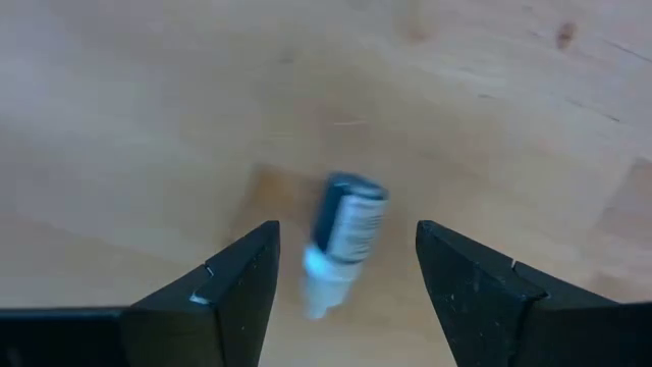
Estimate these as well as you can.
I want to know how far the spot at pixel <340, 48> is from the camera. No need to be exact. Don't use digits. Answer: Ten centimetres
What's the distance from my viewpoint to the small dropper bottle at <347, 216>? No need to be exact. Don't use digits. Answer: Ten centimetres
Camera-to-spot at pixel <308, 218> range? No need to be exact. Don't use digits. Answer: Twelve centimetres
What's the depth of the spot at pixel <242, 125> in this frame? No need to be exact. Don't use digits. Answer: Eleven centimetres
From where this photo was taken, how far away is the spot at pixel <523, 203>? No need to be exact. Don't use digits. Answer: Twelve centimetres
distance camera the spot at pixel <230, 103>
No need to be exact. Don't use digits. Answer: Ten centimetres
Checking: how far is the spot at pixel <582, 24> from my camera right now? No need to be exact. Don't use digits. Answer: Ten centimetres
